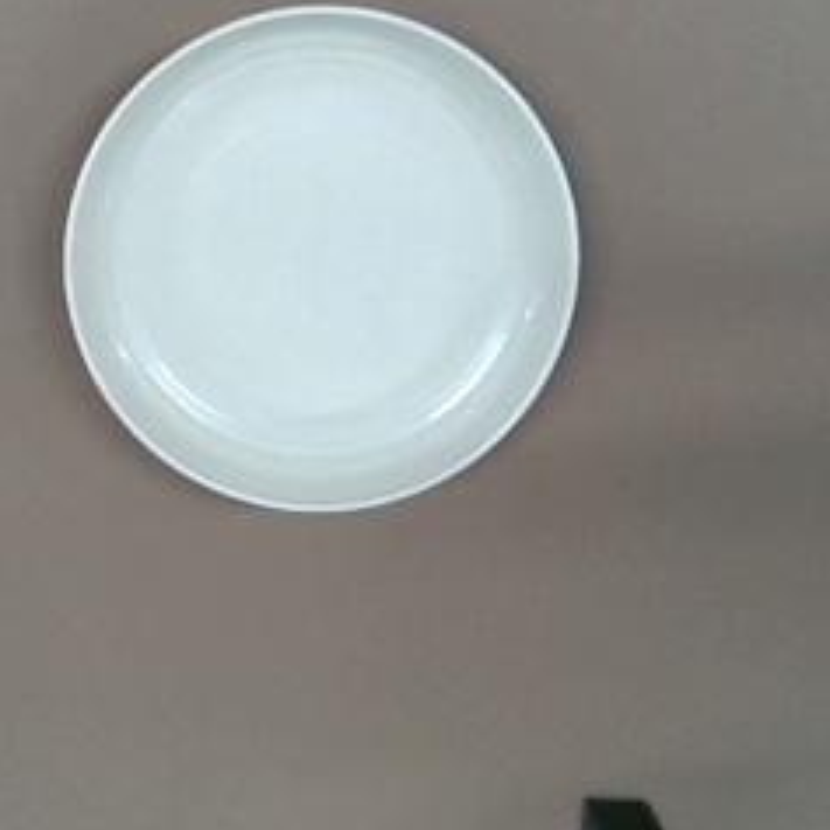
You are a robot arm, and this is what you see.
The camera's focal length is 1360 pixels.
<question>If I'm looking through this camera, how far away is the beige plate?</question>
<answer>53.9 centimeters</answer>
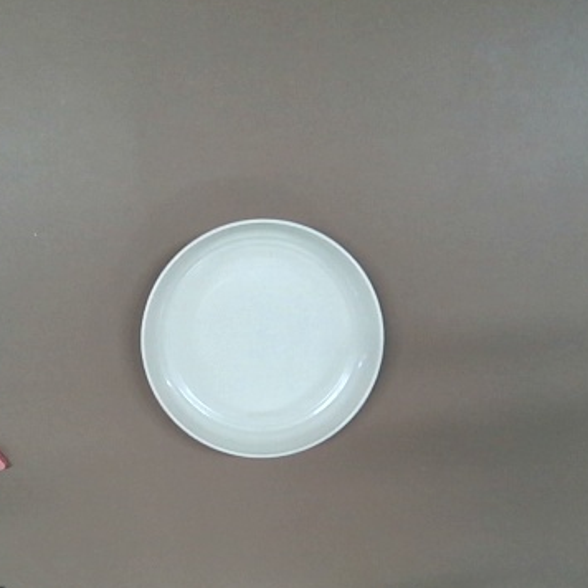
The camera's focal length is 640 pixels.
<question>If I'm looking through this camera, how far away is the beige plate?</question>
<answer>53.9 centimeters</answer>
